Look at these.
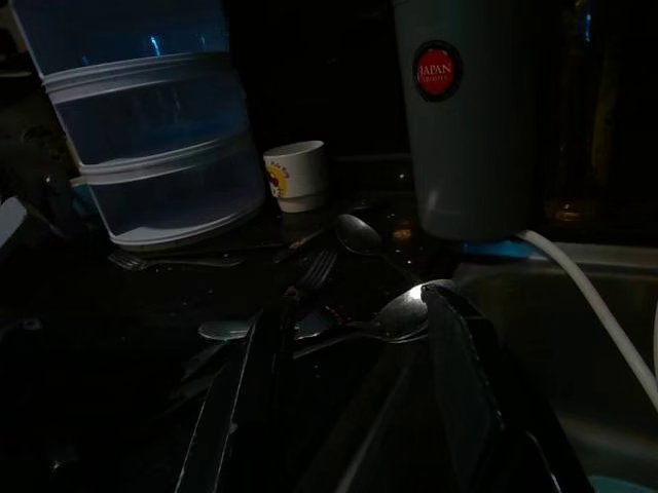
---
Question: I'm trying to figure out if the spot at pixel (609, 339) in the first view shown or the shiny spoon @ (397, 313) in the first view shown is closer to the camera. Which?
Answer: The shiny spoon @ (397, 313) in the first view shown

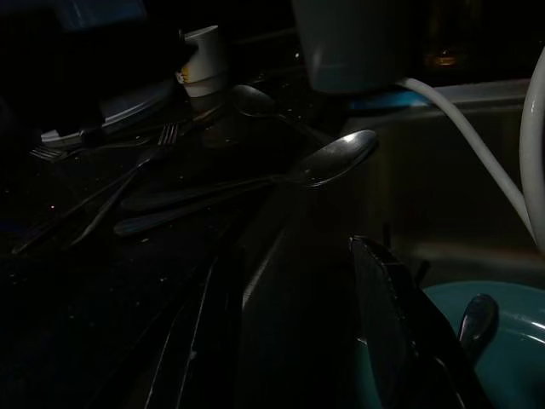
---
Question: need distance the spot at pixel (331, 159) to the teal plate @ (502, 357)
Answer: 18.8 centimeters

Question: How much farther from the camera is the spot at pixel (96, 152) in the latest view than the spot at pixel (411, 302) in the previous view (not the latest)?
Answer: 11.6 centimeters

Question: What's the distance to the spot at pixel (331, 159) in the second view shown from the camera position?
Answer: 24.6 centimeters

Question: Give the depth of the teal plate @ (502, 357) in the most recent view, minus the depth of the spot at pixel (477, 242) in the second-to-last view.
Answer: -16.2 centimeters

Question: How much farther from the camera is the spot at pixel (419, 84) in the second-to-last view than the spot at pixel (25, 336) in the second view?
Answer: 17.2 centimeters

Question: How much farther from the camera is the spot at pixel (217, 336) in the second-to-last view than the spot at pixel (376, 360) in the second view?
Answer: 23.6 centimeters

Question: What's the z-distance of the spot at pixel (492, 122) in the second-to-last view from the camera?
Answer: 34.4 centimeters

